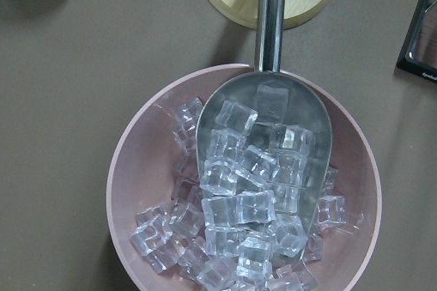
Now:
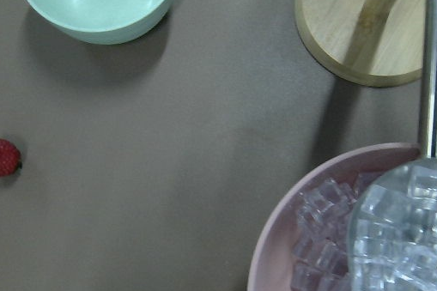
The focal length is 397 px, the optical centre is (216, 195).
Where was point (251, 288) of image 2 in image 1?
[109, 177]
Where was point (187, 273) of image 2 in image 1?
[85, 187]
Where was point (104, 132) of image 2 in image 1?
[14, 61]
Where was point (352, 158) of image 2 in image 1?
[205, 75]
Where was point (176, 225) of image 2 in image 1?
[77, 145]
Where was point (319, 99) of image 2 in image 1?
[211, 39]
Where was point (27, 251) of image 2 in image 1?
out of view
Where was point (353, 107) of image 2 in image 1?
[240, 47]
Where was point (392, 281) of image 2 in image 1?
[233, 178]
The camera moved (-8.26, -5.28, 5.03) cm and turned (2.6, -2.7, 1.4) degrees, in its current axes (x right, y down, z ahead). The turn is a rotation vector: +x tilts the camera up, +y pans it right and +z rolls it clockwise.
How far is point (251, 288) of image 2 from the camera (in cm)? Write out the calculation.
Match in image 1: (109, 177)
Lens distortion: small
With the camera's turn undone = (109, 177) rotated by (-2.6, 2.7, -1.4) degrees = (129, 197)
Shift in x = 129 - 251 = -122 px
Pixels from centre = 129 - 216 = -87 px
Depth = (focal length · move right - pixels from centre · move ahead) / shift = (397 · (-8.26) - (-87) · 5.03) / (-122) = (-3279.22 - (-437.61)) / (-122) = -2841.61 / (-122) = 23.3 cm
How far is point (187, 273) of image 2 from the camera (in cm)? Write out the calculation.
Match in image 1: (85, 187)
Lens distortion: small
With the camera's turn undone = (85, 187) rotated by (-2.6, 2.7, -1.4) degrees = (105, 208)
Shift in x = 105 - 187 = -82 px
Pixels from centre = 105 - 216 = -111 px
Depth = (focal length · move right - pixels from centre · move ahead) / shift = (397 · (-8.26) - (-111) · 5.03) / (-82) = (-3279.22 - (-558.33)) / (-82) = -2720.89 / (-82) = 33.2 cm
